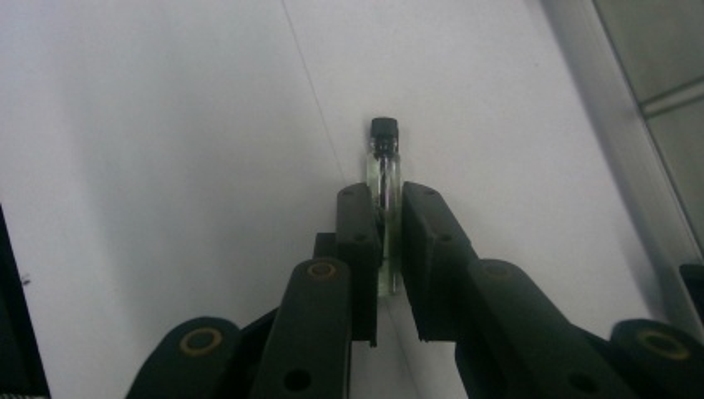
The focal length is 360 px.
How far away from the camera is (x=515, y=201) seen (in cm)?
10.9

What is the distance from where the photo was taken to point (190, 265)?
0.368ft

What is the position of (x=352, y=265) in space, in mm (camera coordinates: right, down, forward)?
(0, 14, 74)

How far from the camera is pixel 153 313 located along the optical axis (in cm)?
11.2

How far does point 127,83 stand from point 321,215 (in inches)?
2.99

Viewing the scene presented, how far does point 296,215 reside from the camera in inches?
4.40

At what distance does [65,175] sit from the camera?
0.115 meters

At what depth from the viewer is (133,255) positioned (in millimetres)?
113

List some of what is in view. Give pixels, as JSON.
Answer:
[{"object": "small clear glass vial", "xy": [384, 167]}]

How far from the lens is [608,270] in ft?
0.351

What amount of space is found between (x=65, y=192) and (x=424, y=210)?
11.3cm

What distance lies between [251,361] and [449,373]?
0.228 ft

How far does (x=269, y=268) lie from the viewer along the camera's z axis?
0.365ft

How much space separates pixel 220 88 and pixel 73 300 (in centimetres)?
8.1

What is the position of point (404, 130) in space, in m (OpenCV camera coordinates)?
(0.016, -0.021, 0.112)
